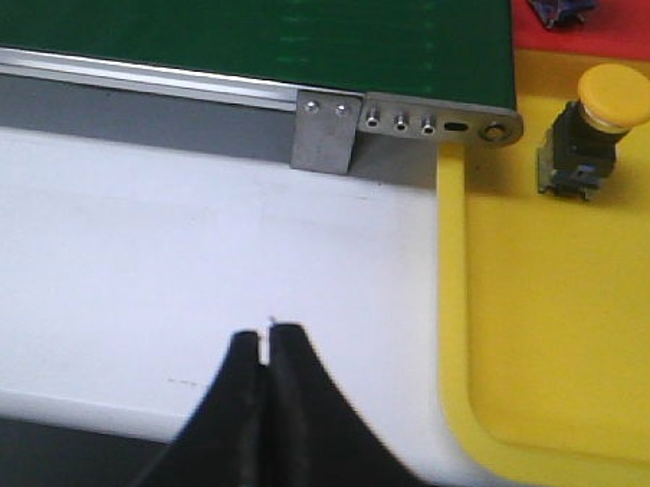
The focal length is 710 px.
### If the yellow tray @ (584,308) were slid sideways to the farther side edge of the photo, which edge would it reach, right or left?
left

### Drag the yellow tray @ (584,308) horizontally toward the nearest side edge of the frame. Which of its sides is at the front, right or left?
right

